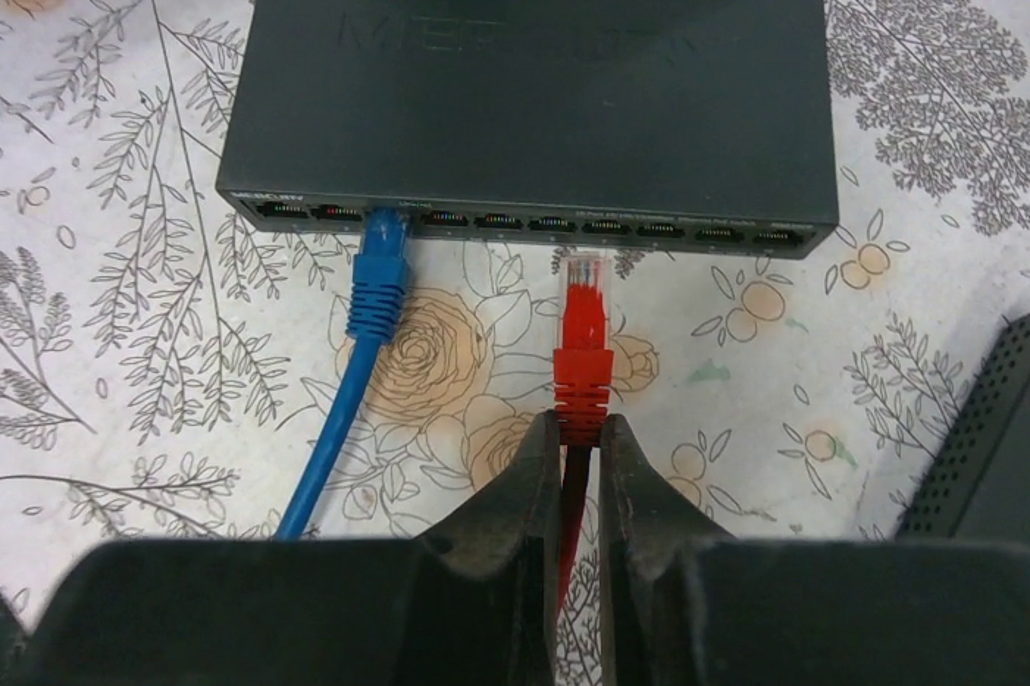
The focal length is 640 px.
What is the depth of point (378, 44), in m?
0.170
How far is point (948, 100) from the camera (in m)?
0.201
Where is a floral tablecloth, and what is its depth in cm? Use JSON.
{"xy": [102, 329], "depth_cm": 17.2}
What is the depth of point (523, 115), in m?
0.166
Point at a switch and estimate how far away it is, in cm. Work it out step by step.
Location: (542, 94)
Edges: (229, 125), (832, 125)
Size in pixels = 832 - 229 = 603 px
True size ~ 15.8 cm
Distance = focal length * true size / size in pixels = 640 * 15.8 / 603 = 16.8 cm
